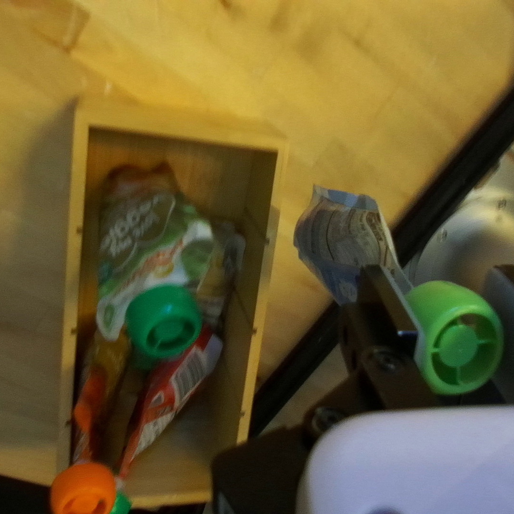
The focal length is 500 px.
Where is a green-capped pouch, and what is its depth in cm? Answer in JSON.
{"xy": [344, 237], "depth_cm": 21.0}
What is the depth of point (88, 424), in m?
0.295
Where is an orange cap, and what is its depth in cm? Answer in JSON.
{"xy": [84, 491], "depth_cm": 25.2}
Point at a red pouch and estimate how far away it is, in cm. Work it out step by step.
Pixel: (173, 390)
Opposite edges: (146, 386), (178, 411)
Apparent size = sqrt((178 - 146)^2 + (411 - 386)^2) = 41 px
Real size ≈ 3.0 cm
Depth = focal length * real size / apparent size = 500 * 3.0 / 41 = 36.6 cm
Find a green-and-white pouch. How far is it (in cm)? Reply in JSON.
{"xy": [157, 248], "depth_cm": 25.4}
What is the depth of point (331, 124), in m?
0.366
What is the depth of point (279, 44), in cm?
33.0
